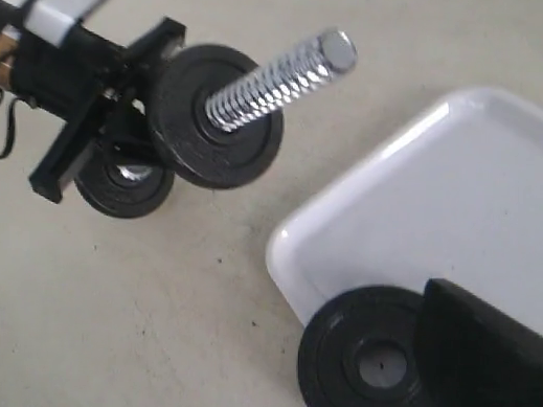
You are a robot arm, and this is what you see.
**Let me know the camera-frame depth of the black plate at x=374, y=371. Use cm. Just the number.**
28.6

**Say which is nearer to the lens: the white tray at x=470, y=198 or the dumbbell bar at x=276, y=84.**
dumbbell bar

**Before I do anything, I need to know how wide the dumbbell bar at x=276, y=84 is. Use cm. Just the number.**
2.1

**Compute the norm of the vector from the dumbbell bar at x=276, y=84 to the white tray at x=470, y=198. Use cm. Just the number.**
16.2

